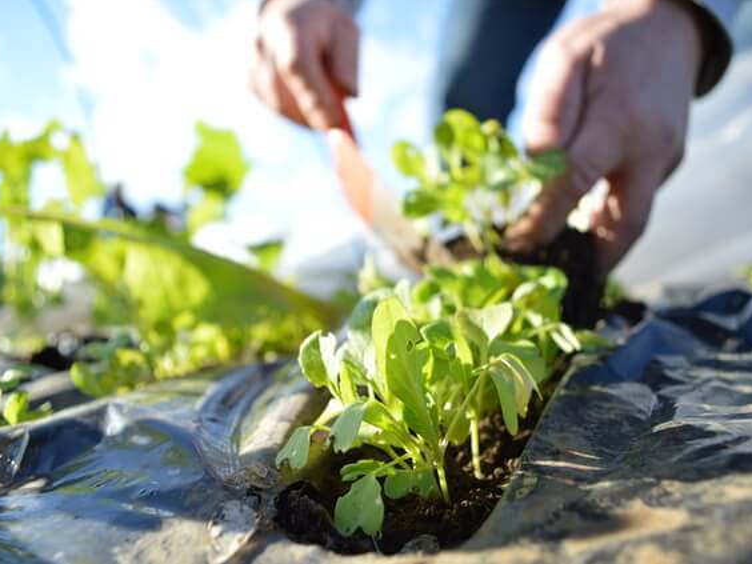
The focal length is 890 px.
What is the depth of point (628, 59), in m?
0.544
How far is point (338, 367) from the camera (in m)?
0.336
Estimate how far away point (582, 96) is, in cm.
55.5
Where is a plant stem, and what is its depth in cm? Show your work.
Pixel: (475, 447)
Endpoints: (474, 416), (479, 479)
Size in pixels = √((479 - 474)² + (479 - 416)²) = 63 px
Physical size ≈ 2.6 cm
Distance from the camera = focal length × physical size / size in pixels = 890 × 2.6 / 63 = 36.7 cm
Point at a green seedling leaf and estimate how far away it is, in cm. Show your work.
Pixel: (411, 378)
Endpoints: (398, 320), (428, 443)
Size in pixels = √((428 - 398)² + (443 - 320)²) = 127 px
Physical size ≈ 4.6 cm
Distance from the camera = focal length × physical size / size in pixels = 890 × 4.6 / 127 = 32.2 cm
